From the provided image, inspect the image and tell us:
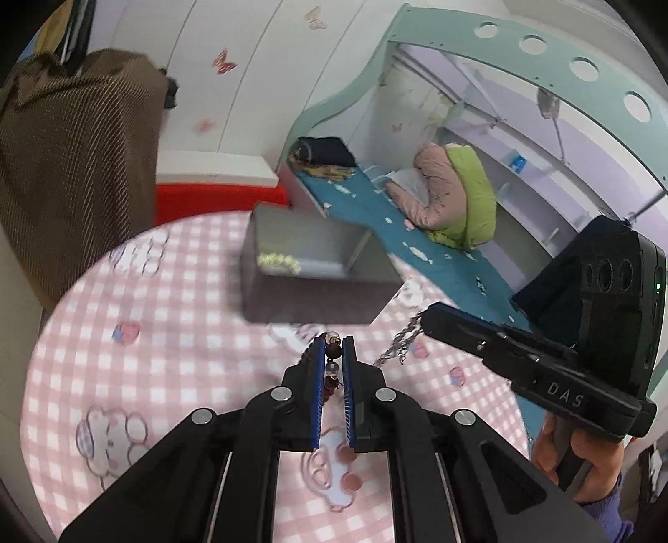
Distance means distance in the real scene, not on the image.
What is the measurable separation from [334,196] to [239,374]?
1150 millimetres

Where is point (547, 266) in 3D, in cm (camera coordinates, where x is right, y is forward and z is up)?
(122.8, 112.0, 7.5)

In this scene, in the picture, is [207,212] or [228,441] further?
[207,212]

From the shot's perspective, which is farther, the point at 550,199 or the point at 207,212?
the point at 550,199

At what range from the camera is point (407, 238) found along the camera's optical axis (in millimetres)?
1242

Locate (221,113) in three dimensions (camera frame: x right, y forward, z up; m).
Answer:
(-0.594, 1.044, 0.861)

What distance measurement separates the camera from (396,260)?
1.374 feet

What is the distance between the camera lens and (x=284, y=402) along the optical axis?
3.04 inches

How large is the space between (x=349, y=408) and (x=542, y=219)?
5.942 ft

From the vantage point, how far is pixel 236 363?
192 millimetres

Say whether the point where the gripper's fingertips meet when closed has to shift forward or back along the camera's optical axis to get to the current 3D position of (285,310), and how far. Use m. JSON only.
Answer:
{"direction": "forward", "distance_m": 0.094}

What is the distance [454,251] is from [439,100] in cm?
120.0

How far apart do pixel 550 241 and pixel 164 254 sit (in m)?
1.836

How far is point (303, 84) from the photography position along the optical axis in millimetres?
1111

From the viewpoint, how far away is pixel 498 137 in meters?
1.409

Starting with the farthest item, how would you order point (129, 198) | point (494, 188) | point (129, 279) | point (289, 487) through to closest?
point (494, 188), point (129, 198), point (129, 279), point (289, 487)

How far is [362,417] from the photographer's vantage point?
75 millimetres

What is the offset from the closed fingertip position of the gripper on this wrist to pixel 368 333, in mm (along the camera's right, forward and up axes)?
(36, 149, -24)

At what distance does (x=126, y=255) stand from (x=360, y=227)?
27.0cm

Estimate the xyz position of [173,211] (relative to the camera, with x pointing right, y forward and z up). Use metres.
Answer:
(-0.724, 0.963, 0.306)

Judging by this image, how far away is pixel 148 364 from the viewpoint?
0.154 metres

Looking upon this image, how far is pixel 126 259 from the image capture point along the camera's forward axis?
202 mm

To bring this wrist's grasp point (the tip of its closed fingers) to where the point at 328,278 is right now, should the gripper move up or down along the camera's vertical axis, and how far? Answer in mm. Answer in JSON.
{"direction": "up", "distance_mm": 36}

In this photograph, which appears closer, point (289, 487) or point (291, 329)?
point (289, 487)

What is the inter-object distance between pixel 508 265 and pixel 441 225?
65.1 centimetres

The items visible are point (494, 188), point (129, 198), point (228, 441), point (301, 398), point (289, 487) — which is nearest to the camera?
point (228, 441)

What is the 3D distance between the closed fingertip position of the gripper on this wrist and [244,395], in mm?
100
